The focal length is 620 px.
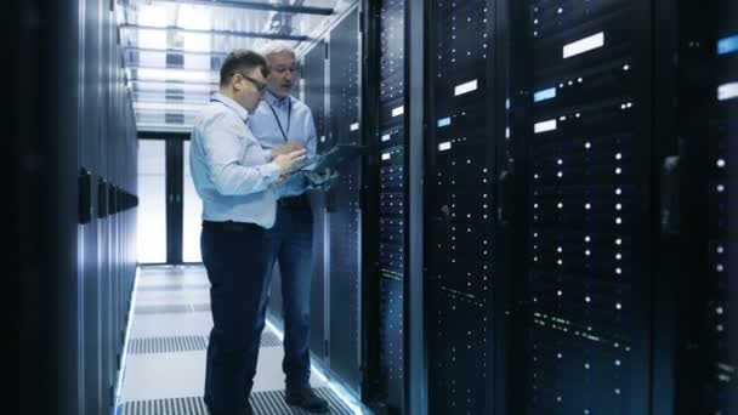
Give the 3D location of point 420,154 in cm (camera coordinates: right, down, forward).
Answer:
(18, -19, 222)

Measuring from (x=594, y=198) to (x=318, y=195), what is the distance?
98.5 inches

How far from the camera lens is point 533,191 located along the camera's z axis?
1.53 metres

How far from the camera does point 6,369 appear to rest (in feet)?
2.11

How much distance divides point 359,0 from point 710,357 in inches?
89.7

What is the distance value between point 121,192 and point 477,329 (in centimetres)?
271

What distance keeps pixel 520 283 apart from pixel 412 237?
2.54 feet

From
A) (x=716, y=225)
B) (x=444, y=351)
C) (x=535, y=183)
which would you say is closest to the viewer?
(x=716, y=225)

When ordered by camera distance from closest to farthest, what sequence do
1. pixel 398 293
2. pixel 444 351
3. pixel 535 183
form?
pixel 535 183, pixel 444 351, pixel 398 293

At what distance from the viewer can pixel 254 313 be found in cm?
247

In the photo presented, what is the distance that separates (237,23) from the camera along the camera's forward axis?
4035mm

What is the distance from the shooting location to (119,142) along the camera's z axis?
12.2 ft

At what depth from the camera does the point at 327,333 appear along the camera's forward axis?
3.49 metres

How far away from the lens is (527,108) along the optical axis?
5.10ft

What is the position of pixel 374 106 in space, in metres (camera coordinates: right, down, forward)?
(0.02, -0.45, 2.80)

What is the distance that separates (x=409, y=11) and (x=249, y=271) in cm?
116

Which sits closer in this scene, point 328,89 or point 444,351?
point 444,351

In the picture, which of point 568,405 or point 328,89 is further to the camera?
point 328,89

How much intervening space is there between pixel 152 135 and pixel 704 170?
10.4 m

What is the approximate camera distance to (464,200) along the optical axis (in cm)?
192

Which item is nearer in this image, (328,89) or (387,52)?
(387,52)

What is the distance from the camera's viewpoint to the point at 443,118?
2059 mm

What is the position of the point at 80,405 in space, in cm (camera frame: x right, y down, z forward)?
(-58, 40, 125)
